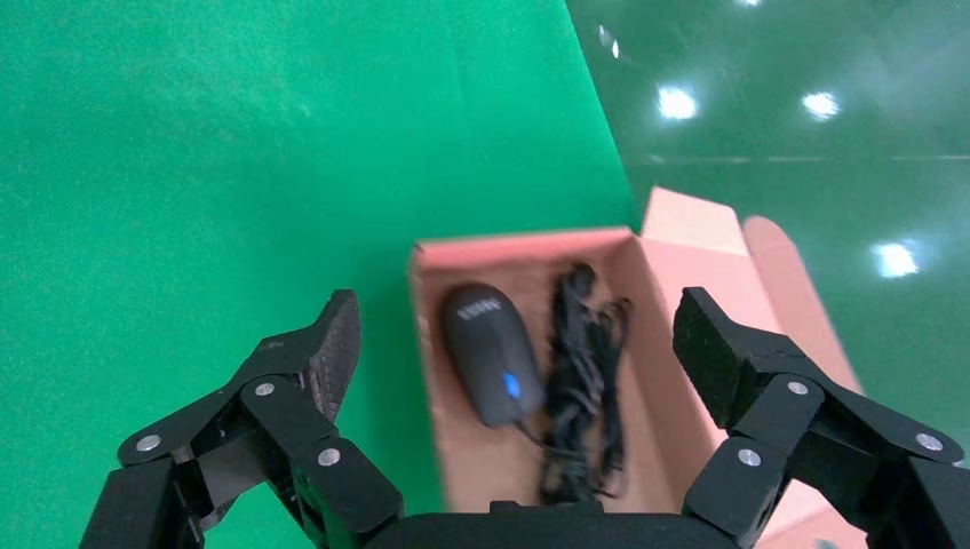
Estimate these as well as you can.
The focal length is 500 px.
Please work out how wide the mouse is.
~5.3 centimeters
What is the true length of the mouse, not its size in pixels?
~9.9 centimeters
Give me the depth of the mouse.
~32.0 centimeters
